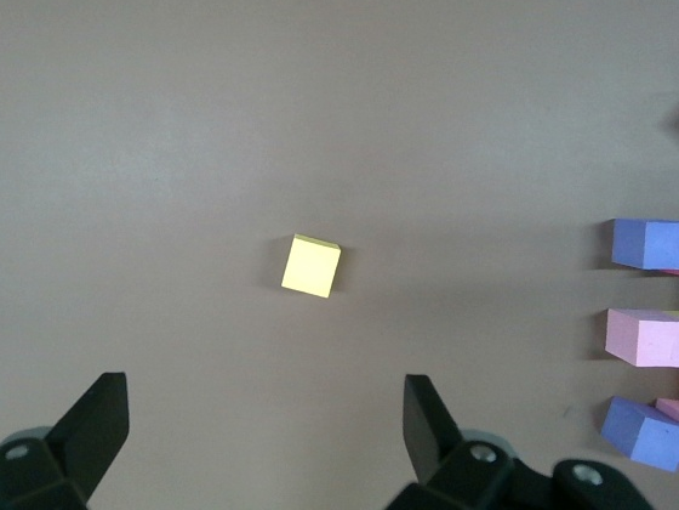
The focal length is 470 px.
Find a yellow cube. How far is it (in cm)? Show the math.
Position in the image: (311, 265)
Edges: (304, 293), (318, 240)
Size in pixels = √((318 - 304)² + (293 - 240)²) = 55 px
True size ≈ 6.8 cm
Distance from the camera = focal length × true size / size in pixels = 470 × 6.8 / 55 = 58.1 cm
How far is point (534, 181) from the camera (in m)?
0.634
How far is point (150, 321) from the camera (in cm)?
65.4
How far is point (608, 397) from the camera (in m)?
0.654
